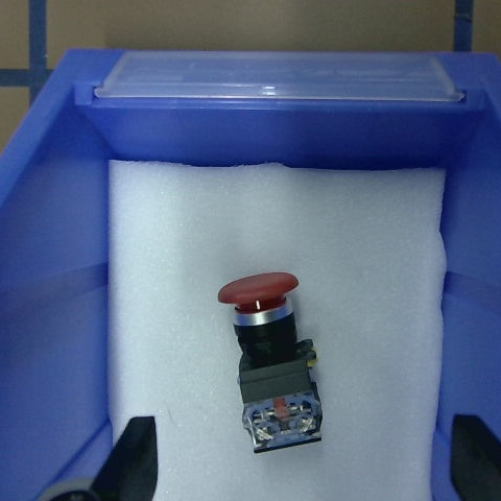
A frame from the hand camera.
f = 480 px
The red button - up or down from the gripper's centerline in the wrist image?
Answer: Head up to aim at the red button.
Relative to my gripper, is the red button on the left or the right?
Answer: Left, I think.
Please estimate how far the red button lies ahead of the gripper tips along its pointing axis. I need it in m.
Answer: The red button: 0.056 m.
